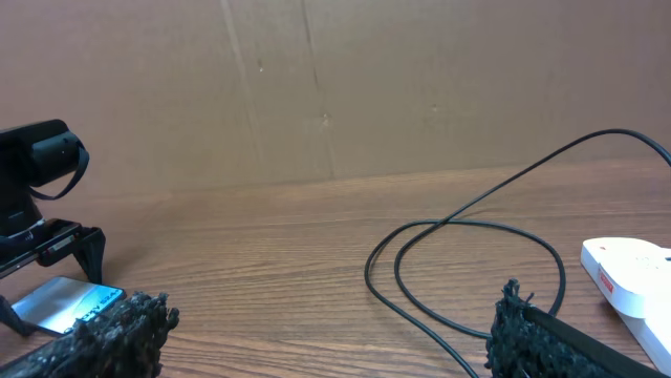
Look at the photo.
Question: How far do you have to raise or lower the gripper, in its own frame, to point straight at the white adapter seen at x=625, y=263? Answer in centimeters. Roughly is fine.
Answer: 10 cm down

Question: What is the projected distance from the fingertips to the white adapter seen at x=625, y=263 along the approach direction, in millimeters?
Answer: About 156 mm

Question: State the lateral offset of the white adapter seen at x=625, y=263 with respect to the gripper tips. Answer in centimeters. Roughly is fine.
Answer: 24 cm right

